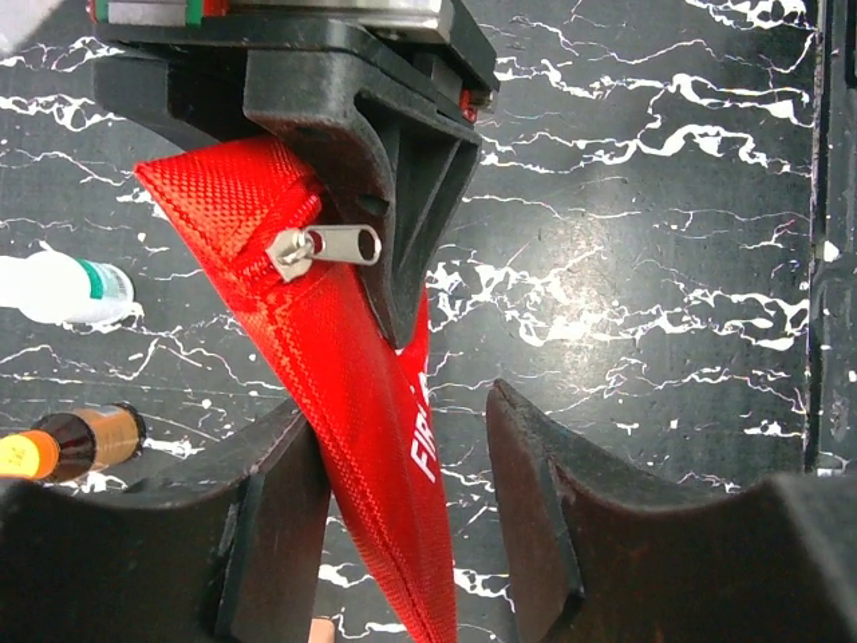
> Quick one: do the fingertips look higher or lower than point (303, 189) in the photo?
lower
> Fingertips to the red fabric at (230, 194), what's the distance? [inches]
approx 3.0 in
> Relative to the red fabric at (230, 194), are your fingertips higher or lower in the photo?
lower
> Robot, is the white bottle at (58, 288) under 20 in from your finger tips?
yes
